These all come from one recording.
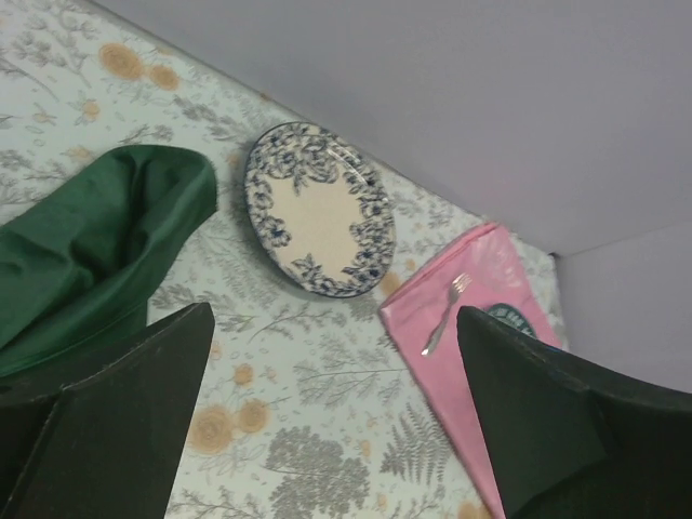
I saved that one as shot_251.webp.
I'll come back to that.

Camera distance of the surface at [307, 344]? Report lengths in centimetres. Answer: 45
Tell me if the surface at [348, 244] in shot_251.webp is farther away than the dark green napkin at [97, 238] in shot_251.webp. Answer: Yep
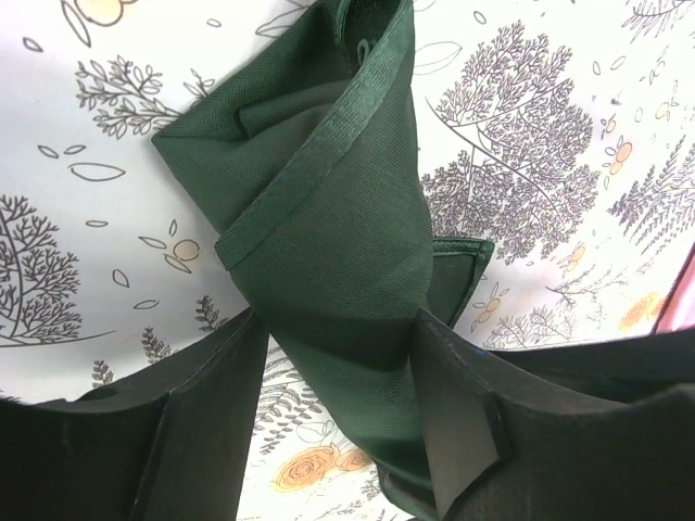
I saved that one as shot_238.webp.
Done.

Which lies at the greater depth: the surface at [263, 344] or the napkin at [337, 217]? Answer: surface at [263, 344]
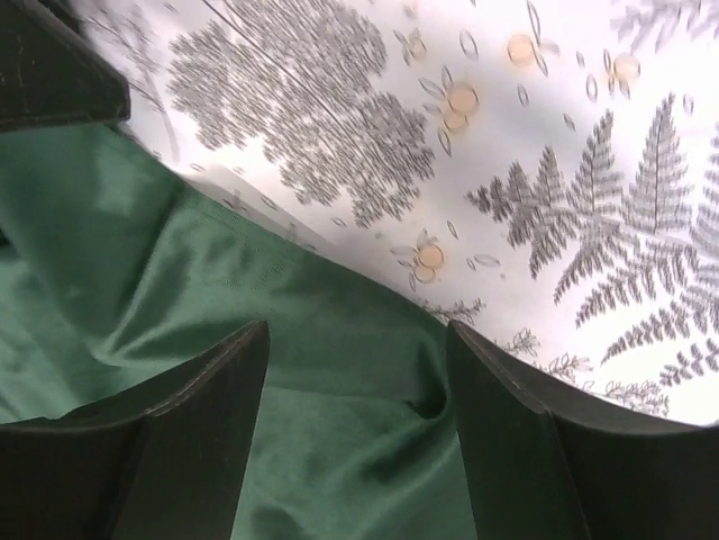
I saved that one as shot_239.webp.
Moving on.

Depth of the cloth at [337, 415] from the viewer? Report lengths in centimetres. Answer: 22
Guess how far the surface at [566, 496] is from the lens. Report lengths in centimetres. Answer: 6
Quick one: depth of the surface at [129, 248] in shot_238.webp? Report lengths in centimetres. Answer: 12
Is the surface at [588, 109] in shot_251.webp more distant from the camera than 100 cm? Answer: Nope
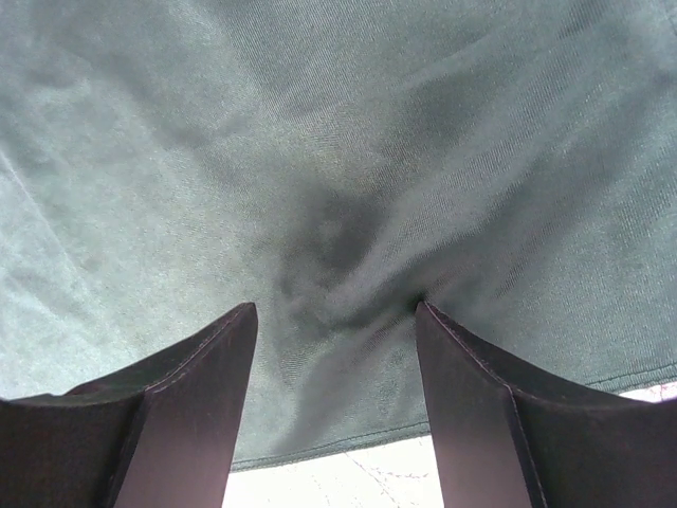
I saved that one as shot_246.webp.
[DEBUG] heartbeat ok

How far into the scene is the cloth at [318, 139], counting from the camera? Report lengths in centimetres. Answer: 15
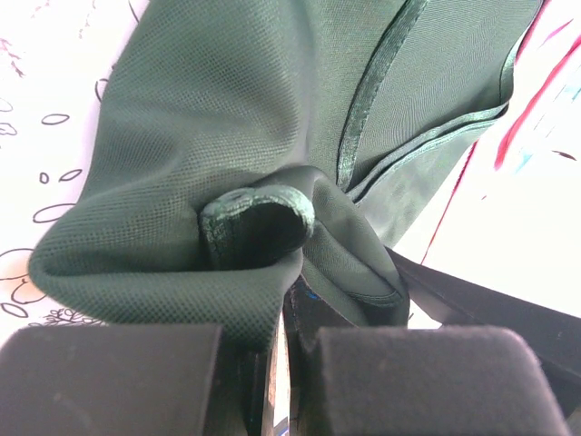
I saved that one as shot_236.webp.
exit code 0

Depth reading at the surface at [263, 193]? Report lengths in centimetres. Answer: 10
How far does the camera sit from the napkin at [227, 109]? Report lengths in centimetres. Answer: 9
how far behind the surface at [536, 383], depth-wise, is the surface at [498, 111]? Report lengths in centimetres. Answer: 22
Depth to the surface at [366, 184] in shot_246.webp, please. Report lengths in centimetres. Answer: 15
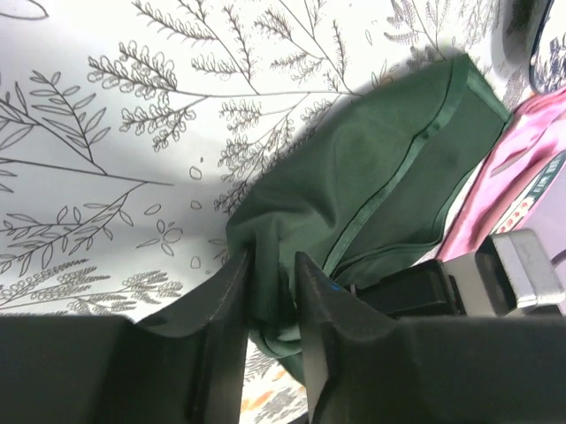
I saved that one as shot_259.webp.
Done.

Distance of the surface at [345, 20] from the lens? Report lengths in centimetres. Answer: 13
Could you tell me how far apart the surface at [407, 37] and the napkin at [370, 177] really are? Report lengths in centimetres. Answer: 7
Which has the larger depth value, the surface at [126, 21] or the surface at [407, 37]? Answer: surface at [407, 37]
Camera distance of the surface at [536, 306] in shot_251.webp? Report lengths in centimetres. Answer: 77
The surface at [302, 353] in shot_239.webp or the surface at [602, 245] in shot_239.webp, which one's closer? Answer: surface at [602, 245] in shot_239.webp
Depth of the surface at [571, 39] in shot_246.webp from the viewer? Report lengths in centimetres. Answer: 11
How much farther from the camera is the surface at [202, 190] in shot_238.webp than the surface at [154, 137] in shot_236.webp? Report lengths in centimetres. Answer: 3
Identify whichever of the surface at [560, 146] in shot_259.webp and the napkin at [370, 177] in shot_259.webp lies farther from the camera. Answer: surface at [560, 146] in shot_259.webp
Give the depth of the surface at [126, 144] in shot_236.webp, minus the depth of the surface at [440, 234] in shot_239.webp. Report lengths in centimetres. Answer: -10
